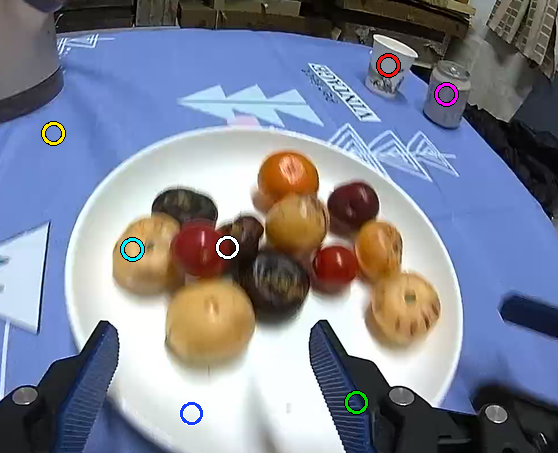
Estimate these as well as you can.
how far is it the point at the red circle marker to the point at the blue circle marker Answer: About 50.3 cm, straight-line.
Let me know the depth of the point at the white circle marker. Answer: Maybe 18.1 cm.
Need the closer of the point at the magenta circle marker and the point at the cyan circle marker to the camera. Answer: Should be the point at the cyan circle marker.
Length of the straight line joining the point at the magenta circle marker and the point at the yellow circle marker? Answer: Somewhere around 51.0 cm.
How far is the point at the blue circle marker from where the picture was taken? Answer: About 15.2 cm.
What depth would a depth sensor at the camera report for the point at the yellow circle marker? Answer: Around 29.2 cm.
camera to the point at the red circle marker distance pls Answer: 46.9 cm from the camera.
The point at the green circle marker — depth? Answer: About 8.0 cm.
